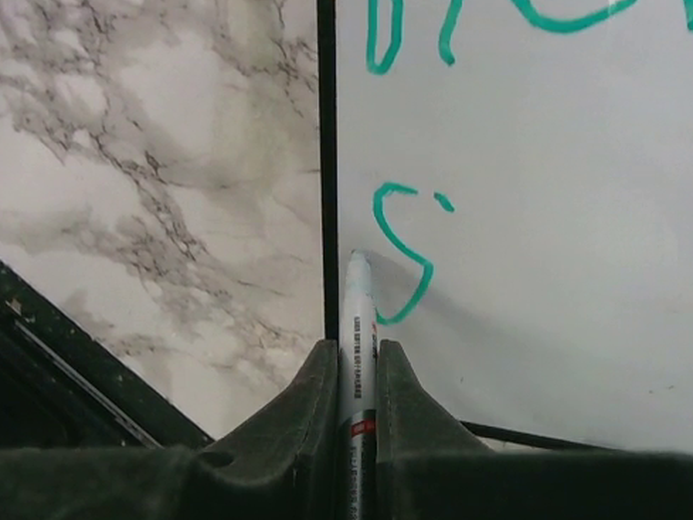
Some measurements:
**Question:** what depth is the surface at column 210, row 221 at
(Unit: cm)
**Answer:** Approx. 30.2 centimeters.

**Question:** Compare the depth of the surface at column 165, row 432 and the surface at column 561, row 64; which is closer to the camera?
**Answer:** The surface at column 561, row 64.

**Question:** Which sits further from the lens, the surface at column 152, row 172 or the surface at column 346, row 24?
**Answer:** The surface at column 152, row 172.

**Question:** What is the depth value of the surface at column 64, row 112? (Unit: cm)
**Answer:** Approx. 34.5 centimeters.

